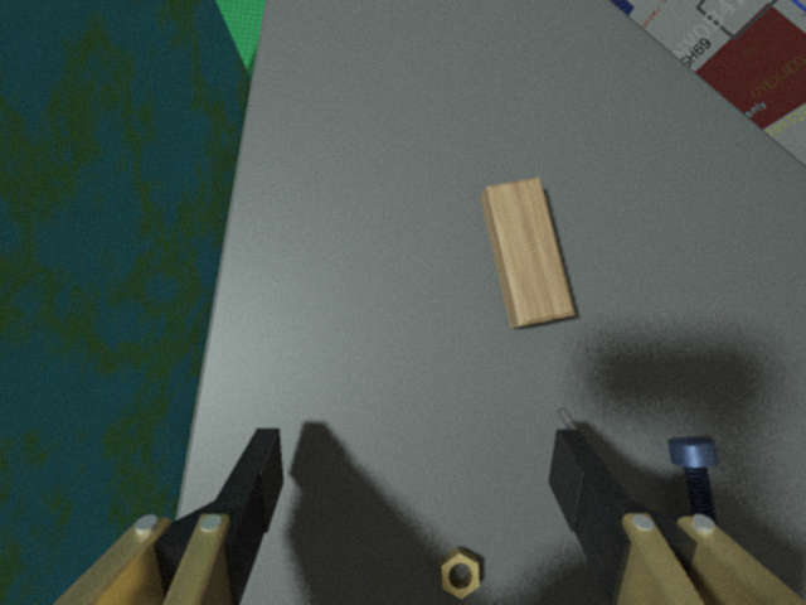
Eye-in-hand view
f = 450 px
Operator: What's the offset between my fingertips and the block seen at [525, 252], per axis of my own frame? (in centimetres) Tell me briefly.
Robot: The move is 4.2 cm to the right, 6.1 cm up and 3.8 cm forward.
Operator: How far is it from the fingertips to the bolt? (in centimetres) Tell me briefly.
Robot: Roughly 10.3 cm.
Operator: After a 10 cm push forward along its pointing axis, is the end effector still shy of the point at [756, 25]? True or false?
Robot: false
